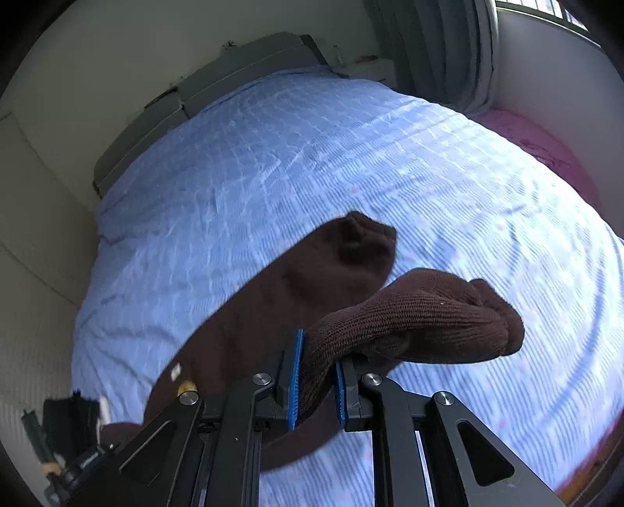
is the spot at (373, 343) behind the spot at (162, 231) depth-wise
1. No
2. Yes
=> 1. No
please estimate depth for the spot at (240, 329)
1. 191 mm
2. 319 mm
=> 2. 319 mm
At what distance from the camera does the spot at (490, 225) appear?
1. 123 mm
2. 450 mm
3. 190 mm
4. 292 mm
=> 4. 292 mm
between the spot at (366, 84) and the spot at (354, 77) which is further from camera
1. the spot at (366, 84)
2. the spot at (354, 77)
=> 2. the spot at (354, 77)
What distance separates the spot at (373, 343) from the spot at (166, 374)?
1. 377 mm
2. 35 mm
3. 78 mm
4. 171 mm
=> 1. 377 mm
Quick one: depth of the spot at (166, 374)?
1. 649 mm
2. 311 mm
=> 2. 311 mm
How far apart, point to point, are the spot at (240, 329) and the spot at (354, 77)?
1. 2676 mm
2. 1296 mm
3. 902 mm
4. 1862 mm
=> 4. 1862 mm
